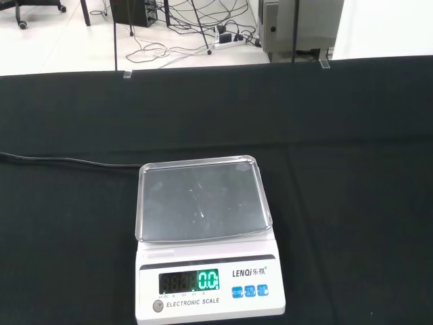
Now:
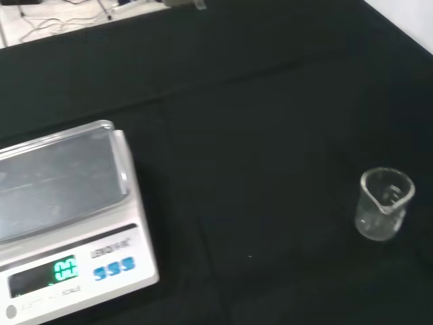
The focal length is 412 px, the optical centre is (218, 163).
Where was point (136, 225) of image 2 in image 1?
[273, 257]
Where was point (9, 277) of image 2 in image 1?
[160, 275]
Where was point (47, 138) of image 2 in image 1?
[197, 161]
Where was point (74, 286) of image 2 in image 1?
[214, 298]
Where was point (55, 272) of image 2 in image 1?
[199, 280]
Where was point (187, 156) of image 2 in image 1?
[311, 203]
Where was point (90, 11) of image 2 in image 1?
[192, 43]
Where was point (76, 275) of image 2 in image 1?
[216, 288]
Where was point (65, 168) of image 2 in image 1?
[214, 191]
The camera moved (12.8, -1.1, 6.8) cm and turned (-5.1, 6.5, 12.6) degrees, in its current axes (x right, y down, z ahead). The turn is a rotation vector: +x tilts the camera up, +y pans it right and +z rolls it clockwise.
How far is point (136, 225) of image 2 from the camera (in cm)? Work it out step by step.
Match in image 1: (273, 257)
Lens distortion: small
With the camera's turn undone = (273, 257) rotated by (5.1, -6.5, -12.6) degrees = (240, 210)
Shift in x = 240 - 136 = 104 px
Pixels from centre = 240 - 218 = 22 px
Depth = (focal length * move right - pixels from centre * move ahead) / shift = (412 * 12.8 - 22 * 6.8) / 104 = (5273.6 - 149.6) / 104 = 5124 / 104 = 49.3 cm
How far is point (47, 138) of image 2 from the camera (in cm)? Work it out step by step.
Match in image 1: (197, 161)
Lens distortion: small
With the camera's turn undone = (197, 161) rotated by (5.1, -6.5, -12.6) degrees = (146, 134)
Shift in x = 146 - 47 = 99 px
Pixels from centre = 146 - 218 = -72 px
Depth = (focal length * move right - pixels from centre * move ahead) / shift = (412 * 12.8 - (-72) * 6.8) / 99 = (5273.6 - (-489.6)) / 99 = 5763.2 / 99 = 58.2 cm
